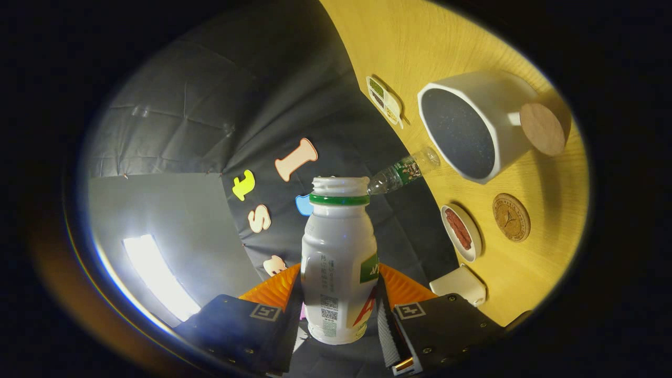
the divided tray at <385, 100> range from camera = 14.6 inches
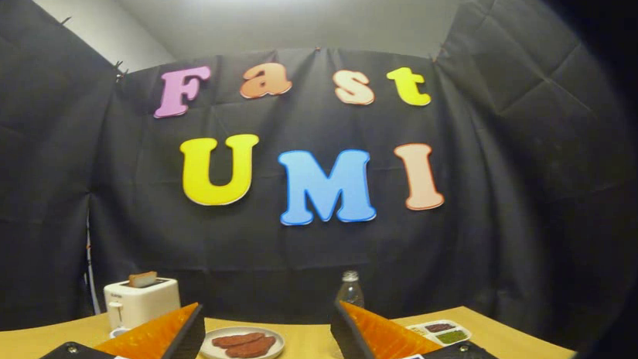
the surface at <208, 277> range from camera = 29.1 inches
